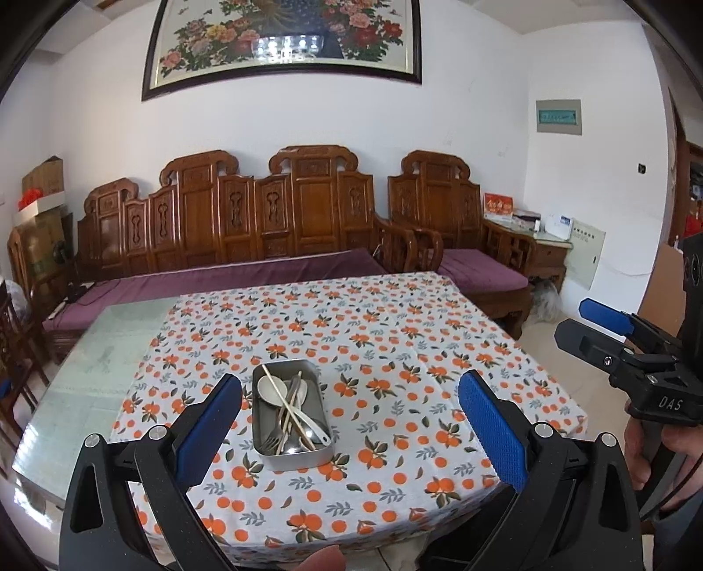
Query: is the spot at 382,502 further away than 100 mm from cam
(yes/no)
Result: yes
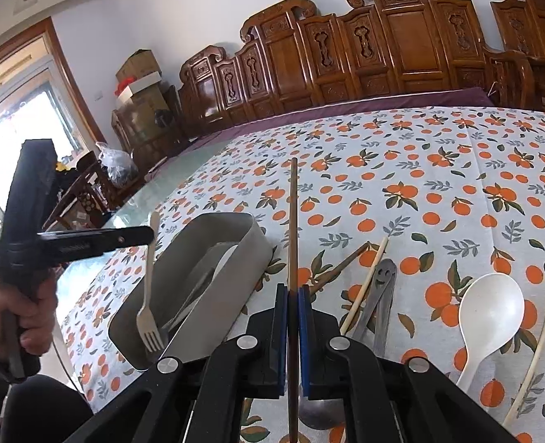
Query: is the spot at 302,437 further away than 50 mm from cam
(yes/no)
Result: yes
